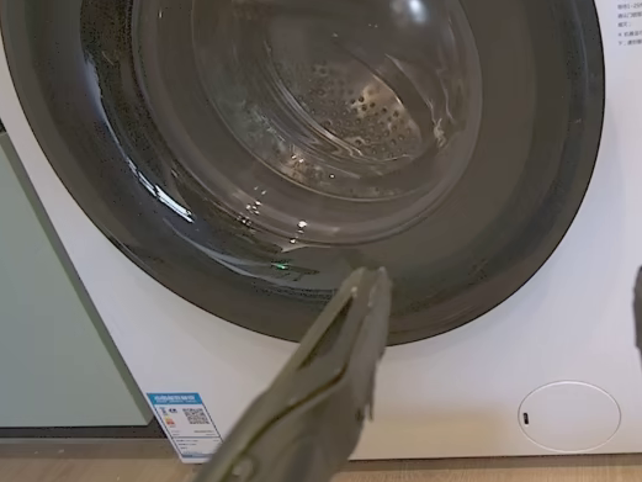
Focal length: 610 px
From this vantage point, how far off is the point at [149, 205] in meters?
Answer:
0.624 m from the camera.
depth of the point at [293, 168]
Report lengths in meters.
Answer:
About 0.600 m.
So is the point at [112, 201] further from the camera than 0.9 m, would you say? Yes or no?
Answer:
no
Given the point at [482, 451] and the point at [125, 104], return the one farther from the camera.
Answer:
The point at [482, 451] is farther.
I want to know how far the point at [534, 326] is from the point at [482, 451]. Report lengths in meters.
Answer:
Close to 0.197 m.
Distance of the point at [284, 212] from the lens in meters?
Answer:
Looks like 0.616 m.
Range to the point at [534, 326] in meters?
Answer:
0.586 m from the camera.
